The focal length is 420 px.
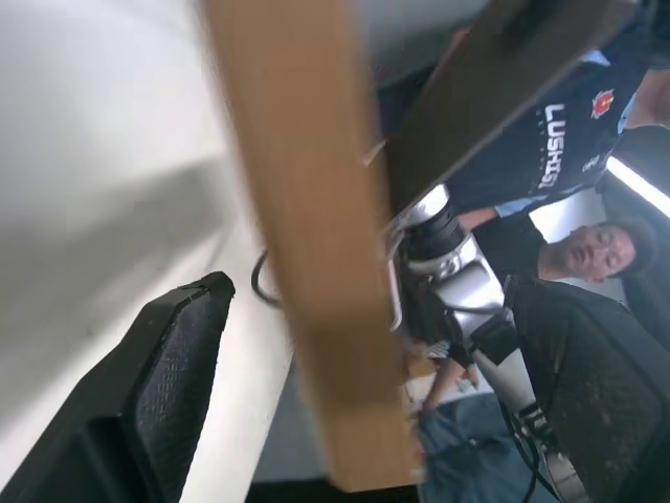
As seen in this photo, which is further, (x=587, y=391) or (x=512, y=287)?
(x=512, y=287)

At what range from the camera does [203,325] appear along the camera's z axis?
0.084 meters

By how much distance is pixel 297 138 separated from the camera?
2.77 inches

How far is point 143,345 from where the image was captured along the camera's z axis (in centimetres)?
6.6

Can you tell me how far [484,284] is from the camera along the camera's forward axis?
1.157ft

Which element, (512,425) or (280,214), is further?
(512,425)

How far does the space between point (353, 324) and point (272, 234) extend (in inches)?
1.00

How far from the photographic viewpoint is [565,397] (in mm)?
74

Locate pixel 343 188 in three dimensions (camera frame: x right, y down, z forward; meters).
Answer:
(0.002, -0.012, 0.074)

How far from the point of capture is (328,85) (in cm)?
6.7

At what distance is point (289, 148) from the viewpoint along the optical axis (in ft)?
0.233

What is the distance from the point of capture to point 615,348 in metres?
0.064

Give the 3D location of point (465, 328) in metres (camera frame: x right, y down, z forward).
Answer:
(0.112, 0.065, 0.354)

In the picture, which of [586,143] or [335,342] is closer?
[335,342]

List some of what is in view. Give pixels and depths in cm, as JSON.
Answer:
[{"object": "person", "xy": [566, 178], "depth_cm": 92.0}]

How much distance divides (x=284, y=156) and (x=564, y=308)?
5.9 cm

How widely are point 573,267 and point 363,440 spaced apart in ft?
3.470

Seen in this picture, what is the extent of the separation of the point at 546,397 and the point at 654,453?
2.5 centimetres
